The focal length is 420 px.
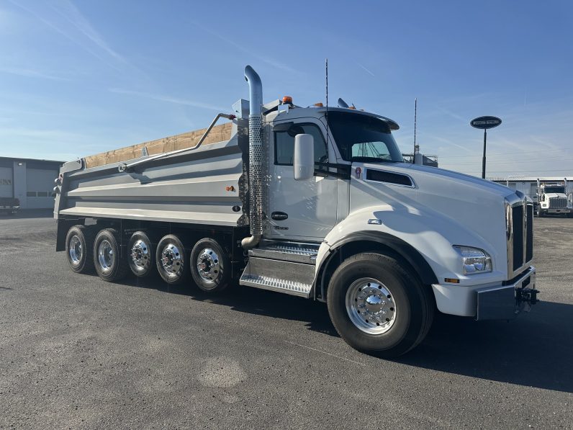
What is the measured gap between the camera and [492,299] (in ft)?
13.1

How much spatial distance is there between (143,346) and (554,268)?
927 centimetres

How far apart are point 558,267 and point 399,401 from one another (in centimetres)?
841

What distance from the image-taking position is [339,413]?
3252 mm

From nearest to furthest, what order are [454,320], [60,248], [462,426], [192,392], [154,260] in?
[462,426] → [192,392] → [454,320] → [154,260] → [60,248]

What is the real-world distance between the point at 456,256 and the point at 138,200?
6.01 meters

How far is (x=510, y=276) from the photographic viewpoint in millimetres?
4246

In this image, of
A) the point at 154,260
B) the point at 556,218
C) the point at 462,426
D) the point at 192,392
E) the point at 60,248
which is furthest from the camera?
the point at 556,218

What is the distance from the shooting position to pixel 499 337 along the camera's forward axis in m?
5.03

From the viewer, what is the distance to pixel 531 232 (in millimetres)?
5129

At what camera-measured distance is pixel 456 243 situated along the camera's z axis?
4.13m

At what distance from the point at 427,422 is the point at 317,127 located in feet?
11.4

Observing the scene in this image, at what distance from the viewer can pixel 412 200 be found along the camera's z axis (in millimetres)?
4586

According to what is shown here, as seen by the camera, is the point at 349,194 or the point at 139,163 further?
the point at 139,163

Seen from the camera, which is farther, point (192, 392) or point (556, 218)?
point (556, 218)

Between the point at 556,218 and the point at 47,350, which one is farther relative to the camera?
the point at 556,218

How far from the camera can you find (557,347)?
4.66 metres

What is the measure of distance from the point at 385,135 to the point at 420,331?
2.79 meters

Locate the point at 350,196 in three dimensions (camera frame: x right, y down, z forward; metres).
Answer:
(0.76, -0.22, 5.07)

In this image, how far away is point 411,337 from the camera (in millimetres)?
4152

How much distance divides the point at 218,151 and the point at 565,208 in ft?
105

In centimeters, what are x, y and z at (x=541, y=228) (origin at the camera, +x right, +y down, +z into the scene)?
(1248, 67, 2070)

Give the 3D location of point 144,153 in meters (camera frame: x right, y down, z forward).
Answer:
(-2.61, -1.14, 7.79)
